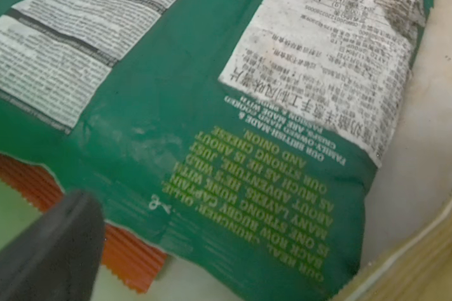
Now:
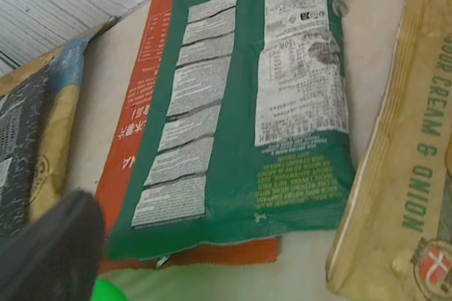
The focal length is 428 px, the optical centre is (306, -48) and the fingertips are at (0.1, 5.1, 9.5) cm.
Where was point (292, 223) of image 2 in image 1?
[205, 255]
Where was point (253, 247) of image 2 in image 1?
[118, 241]
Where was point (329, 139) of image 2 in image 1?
[349, 162]
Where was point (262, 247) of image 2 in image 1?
[134, 253]
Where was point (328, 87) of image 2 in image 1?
[385, 71]
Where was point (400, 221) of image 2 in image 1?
out of view
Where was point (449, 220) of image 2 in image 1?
out of view
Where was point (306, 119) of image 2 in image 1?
[325, 98]
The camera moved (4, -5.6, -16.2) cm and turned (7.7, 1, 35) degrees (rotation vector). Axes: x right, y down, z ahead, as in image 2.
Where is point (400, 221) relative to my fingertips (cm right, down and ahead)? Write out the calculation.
Same point in image 1: out of view, so can't triangulate
Depth by eye ≈ 26.7 cm
Right of the camera ≈ 5.9 cm
Down from the camera ≈ 15.7 cm
Offset = (right, down, depth) − fingertips = (5.9, 15.7, 26.7) − (0.1, 5.1, 9.5) = (5.8, 10.6, 17.2) cm
Is that point where the fingertips would close? no
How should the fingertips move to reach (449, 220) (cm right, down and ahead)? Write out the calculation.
Same point in image 1: out of view, so can't triangulate
Depth by eye ≈ 25.1 cm
Right of the camera ≈ 8.4 cm
Down from the camera ≈ 14.7 cm
Offset = (right, down, depth) − fingertips = (8.4, 14.7, 25.1) − (0.1, 5.1, 9.5) = (8.3, 9.6, 15.6) cm
Is that point where the fingertips would close? no
